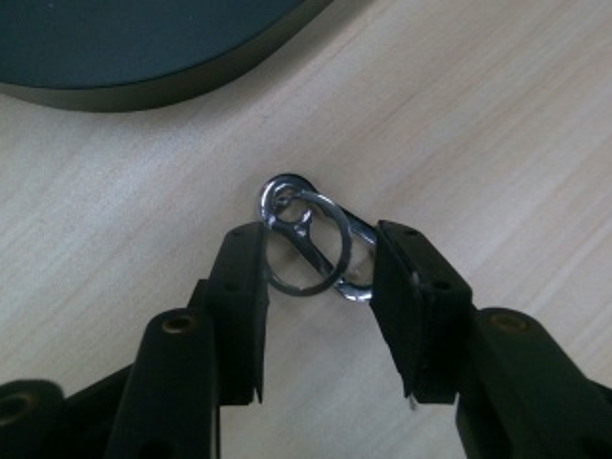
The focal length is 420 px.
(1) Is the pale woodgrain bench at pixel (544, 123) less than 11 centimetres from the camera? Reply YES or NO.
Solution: NO
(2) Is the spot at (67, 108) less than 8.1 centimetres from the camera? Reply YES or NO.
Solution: NO
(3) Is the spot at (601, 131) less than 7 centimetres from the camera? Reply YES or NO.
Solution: NO
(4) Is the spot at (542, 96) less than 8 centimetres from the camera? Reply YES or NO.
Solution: NO
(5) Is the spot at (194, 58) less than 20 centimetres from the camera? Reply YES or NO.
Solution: YES
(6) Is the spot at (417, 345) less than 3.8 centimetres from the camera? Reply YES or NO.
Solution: NO
